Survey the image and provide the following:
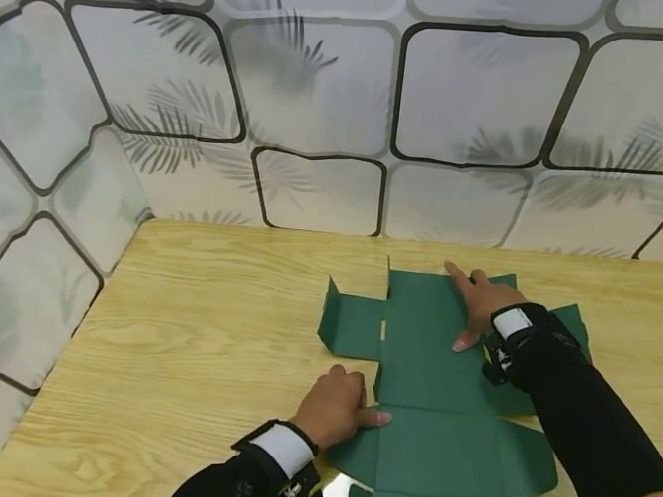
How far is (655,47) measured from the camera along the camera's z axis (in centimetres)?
46.7

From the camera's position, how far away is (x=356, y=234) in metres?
0.78

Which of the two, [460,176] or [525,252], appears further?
[525,252]

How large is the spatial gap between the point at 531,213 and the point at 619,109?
192 millimetres

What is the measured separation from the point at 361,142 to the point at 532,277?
35.7 centimetres

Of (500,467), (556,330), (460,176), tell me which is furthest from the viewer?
(460,176)

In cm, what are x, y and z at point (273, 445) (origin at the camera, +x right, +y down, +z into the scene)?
(-5.3, 20.0, 45.6)

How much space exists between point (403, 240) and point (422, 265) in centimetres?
6.3

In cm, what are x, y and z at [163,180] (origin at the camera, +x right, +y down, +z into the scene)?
(-26.1, -11.8, 73.6)

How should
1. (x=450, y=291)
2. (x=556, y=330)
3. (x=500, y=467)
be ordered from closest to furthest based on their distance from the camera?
(x=556, y=330) → (x=500, y=467) → (x=450, y=291)

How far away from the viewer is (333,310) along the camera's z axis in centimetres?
66.5

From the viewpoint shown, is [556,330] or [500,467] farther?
[500,467]

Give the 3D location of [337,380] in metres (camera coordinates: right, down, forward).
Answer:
(0.007, 0.163, 0.548)

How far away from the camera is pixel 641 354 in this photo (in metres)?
0.64

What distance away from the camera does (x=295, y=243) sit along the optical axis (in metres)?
0.77

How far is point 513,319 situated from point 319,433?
237 millimetres

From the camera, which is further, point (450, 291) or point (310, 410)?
point (450, 291)

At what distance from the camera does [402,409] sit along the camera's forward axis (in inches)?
23.29

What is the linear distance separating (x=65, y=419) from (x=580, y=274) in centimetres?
73.3

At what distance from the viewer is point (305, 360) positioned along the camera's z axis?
63.3 cm

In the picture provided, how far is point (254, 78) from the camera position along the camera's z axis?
0.55 meters

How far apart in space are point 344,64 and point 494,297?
1.143ft

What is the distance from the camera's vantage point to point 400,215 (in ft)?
2.34
